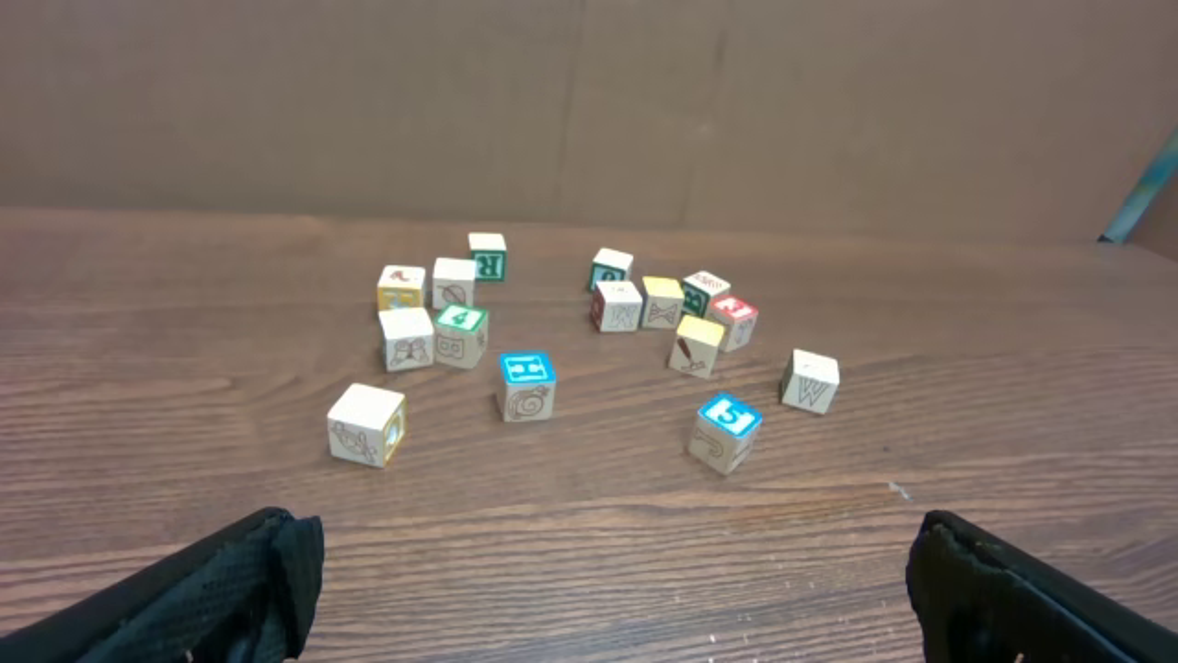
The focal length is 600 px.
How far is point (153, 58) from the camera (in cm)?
49.1
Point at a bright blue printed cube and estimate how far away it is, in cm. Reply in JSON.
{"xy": [726, 431], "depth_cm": 34.5}
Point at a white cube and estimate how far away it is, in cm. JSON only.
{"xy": [365, 417], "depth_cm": 31.0}
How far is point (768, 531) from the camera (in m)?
0.32
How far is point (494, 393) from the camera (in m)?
0.39
